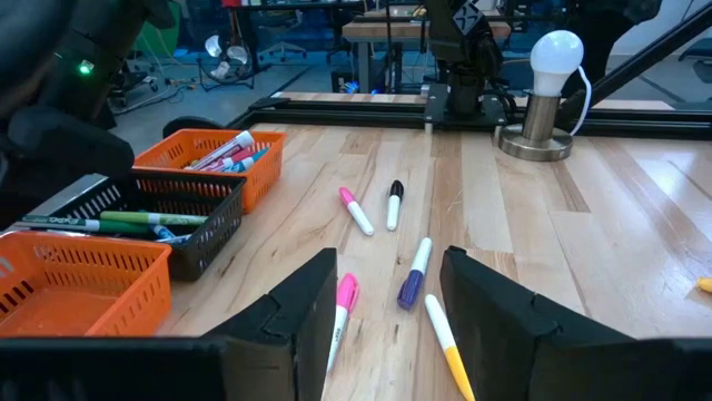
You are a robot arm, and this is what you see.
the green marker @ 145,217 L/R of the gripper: left
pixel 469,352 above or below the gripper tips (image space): below
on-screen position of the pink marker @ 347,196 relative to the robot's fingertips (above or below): above
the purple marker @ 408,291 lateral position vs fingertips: 1 in right
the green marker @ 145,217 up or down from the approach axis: down
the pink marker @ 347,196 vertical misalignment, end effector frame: 3 in down
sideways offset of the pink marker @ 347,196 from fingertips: 1 in left
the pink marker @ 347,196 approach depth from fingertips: 11 in
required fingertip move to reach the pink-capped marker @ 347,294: 1 in left, then 4 in down, then 6 in forward
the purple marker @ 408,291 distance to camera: 11 in
